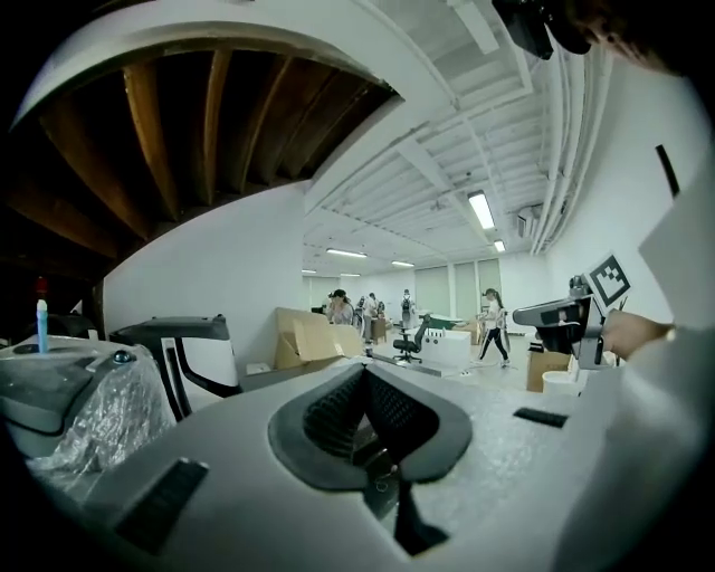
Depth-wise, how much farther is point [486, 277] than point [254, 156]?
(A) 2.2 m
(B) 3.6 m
B
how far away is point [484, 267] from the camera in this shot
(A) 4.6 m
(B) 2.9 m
A
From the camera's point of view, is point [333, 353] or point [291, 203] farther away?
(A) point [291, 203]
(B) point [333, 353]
A
